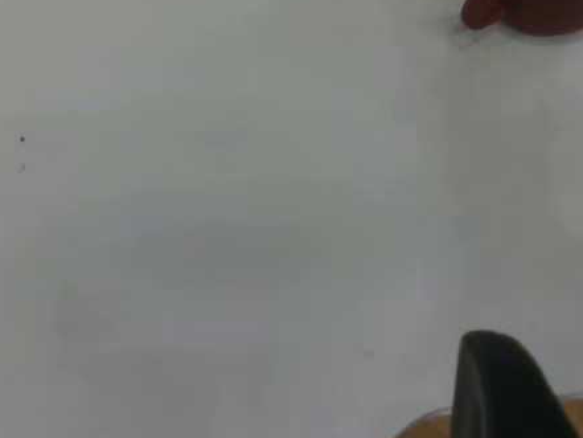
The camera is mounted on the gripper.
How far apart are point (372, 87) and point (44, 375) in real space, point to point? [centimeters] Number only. 27.9
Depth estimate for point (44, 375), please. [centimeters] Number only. 46.0
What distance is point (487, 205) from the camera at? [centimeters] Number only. 51.3
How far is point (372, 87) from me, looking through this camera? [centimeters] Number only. 54.9
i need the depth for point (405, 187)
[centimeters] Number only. 51.7
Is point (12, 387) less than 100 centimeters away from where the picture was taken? Yes
